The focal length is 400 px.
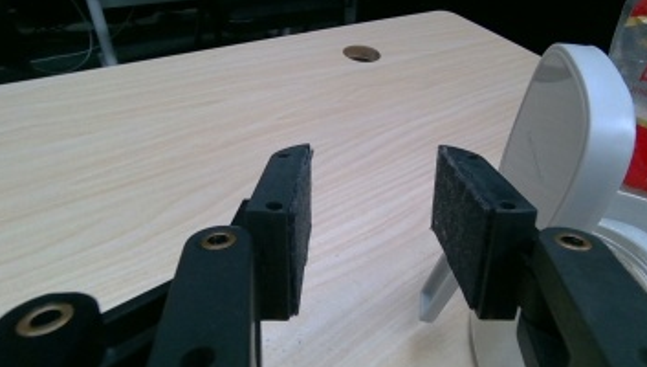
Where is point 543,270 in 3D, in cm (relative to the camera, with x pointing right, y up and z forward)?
(3.9, -1.5, 6.8)

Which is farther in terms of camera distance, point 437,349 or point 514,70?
point 514,70

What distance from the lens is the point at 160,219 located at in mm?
291

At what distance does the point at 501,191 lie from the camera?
0.084 meters

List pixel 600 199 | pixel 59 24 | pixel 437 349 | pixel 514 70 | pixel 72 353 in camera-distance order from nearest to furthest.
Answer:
pixel 72 353, pixel 600 199, pixel 437 349, pixel 514 70, pixel 59 24

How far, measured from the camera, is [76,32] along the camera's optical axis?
5.649 ft

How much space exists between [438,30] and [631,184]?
0.364 metres

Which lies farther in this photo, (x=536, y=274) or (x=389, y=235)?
(x=389, y=235)

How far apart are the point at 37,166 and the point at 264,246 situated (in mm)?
318

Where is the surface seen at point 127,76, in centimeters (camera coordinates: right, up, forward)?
(-20.5, 11.3, 42.6)

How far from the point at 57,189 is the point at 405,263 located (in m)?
0.261

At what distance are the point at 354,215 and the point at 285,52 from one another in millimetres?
279

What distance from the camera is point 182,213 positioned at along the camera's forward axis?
0.296 m

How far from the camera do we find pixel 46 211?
28.8cm

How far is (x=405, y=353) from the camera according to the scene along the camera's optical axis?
231mm

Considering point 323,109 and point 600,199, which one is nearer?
point 600,199

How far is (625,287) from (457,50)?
1.803 feet

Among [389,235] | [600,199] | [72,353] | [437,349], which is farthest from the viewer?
[389,235]

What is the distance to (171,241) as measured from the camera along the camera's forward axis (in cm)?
27.7

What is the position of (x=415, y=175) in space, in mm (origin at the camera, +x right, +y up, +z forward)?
(81, 7, 346)

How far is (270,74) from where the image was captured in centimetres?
45.4

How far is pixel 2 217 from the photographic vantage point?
28.2 centimetres
